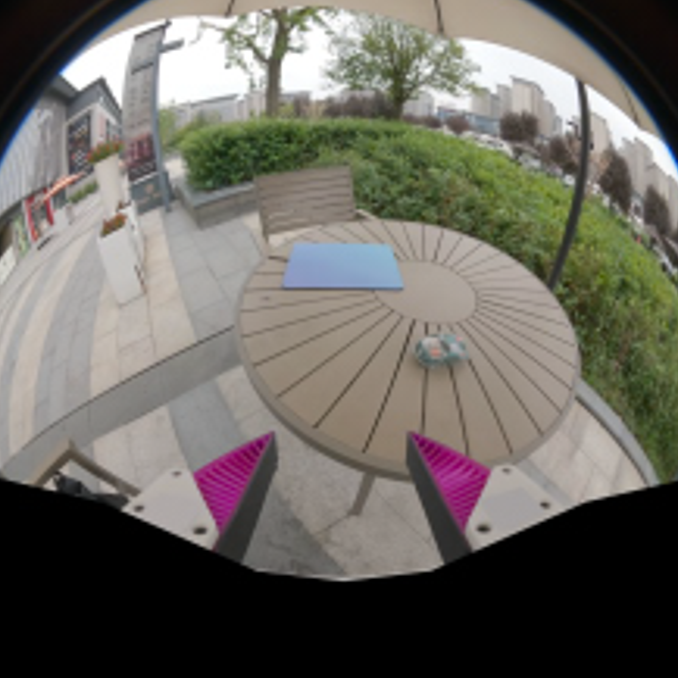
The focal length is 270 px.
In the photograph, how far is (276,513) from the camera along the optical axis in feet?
2.910

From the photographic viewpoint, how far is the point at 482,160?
221.7cm

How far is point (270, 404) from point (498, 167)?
324.7 centimetres

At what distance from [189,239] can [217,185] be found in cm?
81.7

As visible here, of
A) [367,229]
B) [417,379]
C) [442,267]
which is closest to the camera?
[417,379]

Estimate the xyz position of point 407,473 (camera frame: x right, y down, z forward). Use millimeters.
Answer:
(83, 164, 297)

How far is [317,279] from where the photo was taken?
0.582 m

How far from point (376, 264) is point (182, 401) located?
1138 millimetres

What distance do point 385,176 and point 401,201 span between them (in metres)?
0.415

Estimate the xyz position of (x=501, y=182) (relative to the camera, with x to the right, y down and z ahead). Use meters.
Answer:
(1.505, -1.445, 1.885)

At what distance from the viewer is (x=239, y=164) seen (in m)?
2.666

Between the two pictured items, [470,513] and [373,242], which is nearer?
[470,513]

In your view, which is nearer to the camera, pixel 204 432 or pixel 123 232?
pixel 204 432

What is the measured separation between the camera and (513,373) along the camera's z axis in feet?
1.322

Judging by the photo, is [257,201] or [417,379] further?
[257,201]

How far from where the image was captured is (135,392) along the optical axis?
1183 millimetres

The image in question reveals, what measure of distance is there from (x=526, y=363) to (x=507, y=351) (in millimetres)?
46

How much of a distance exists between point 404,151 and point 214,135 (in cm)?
229.5

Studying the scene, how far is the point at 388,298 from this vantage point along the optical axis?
54.4 centimetres

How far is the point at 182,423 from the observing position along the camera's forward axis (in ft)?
3.589

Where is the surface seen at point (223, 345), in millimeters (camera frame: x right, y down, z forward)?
(-654, 37, 1454)

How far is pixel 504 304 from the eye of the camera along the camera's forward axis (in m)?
0.541

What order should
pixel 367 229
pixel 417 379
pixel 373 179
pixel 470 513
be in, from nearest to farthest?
pixel 470 513, pixel 417 379, pixel 367 229, pixel 373 179
